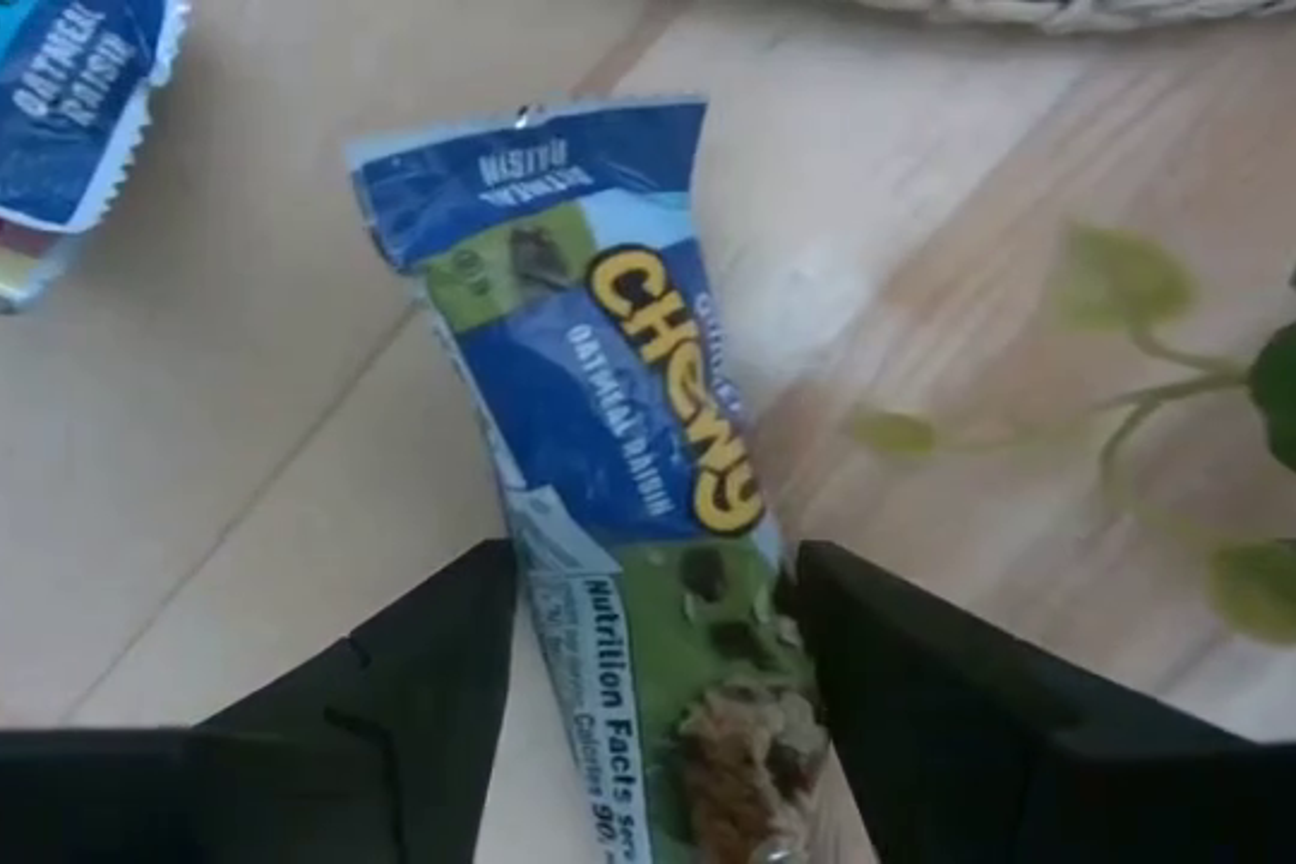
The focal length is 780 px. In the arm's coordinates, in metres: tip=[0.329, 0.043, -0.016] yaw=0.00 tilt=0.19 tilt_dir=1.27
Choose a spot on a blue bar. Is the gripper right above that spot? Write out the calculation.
Blue bar: pixel (630, 481)
Spot straight below the gripper: (657, 567)
Offset right in the picture ≈ -0.007 m
Offset up in the picture ≈ 0.017 m
Picture right, in the arm's axes = (cos(yaw), sin(yaw)) = (cos(0.00), sin(0.00)) = (1.000, 0.000)
Picture up, in the arm's axes = (-sin(yaw), cos(yaw)) = (0.000, 1.000)
Move = offset right × picture right + offset up × picture up = -0.007 × (1.000, 0.000) + 0.017 × (0.000, 1.000) = (-0.007, 0.017) m
Goal = tip + move = (0.329, 0.043) + (-0.007, 0.017) = (0.322, 0.060) m
Distance to move = √((-0.007)² + 0.017²) = 0.018 m
Lined up (within 0.02 m)? 0.018 < 0.02, so yes
